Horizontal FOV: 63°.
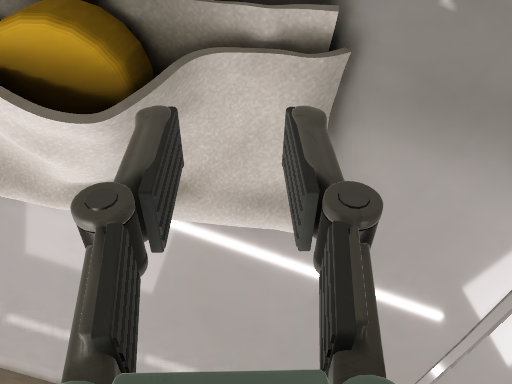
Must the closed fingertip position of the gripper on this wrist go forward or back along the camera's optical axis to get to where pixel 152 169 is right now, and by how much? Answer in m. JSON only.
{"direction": "back", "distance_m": 0.024}

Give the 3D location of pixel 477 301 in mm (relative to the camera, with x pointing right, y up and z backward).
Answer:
(153, -76, -286)

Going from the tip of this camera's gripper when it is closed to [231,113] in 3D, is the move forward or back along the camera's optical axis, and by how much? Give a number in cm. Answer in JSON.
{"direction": "forward", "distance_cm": 7.2}

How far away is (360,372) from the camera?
79 millimetres

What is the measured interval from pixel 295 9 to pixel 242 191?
3.85 inches

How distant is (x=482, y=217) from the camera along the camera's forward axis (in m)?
0.241

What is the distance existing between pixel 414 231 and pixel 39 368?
0.393 metres

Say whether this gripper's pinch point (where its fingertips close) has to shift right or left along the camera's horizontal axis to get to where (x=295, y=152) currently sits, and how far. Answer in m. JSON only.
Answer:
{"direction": "right", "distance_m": 0.020}

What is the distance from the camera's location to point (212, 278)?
0.995 ft

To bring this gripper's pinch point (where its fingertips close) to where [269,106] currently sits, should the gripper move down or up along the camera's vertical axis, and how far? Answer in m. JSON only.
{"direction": "up", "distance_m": 0.031}

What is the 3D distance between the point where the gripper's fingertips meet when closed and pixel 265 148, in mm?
81

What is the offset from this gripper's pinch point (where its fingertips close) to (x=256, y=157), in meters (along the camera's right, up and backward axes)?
(0.008, 0.008, -0.083)

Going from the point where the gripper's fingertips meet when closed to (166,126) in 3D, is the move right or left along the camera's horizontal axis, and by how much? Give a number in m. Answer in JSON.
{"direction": "left", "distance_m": 0.020}

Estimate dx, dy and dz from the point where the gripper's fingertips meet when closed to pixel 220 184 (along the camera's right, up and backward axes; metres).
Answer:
(-0.012, -0.006, -0.094)

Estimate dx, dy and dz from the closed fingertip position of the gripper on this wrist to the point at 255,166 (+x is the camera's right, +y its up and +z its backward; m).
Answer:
(0.008, 0.003, -0.086)

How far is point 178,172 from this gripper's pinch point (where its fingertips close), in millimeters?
20

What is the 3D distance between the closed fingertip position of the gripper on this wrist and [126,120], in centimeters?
6.4

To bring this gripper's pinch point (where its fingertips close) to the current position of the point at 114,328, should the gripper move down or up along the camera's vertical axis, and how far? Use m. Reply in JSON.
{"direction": "down", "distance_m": 0.036}

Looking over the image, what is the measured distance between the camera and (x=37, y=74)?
0.581 ft

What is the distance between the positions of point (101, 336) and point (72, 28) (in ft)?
0.441
